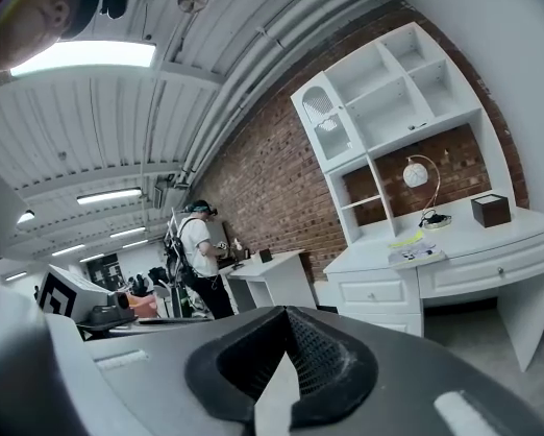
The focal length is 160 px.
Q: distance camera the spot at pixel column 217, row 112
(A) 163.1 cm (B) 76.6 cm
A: (A)
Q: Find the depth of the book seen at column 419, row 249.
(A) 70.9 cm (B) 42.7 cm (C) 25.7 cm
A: (B)
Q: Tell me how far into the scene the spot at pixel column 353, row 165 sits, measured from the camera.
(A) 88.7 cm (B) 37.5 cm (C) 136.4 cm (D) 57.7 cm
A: (A)
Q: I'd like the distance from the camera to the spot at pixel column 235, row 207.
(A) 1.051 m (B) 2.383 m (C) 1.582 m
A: (B)
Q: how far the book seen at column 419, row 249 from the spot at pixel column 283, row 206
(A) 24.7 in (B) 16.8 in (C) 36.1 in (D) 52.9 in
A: (D)
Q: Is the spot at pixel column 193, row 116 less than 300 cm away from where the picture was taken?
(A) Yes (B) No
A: (A)
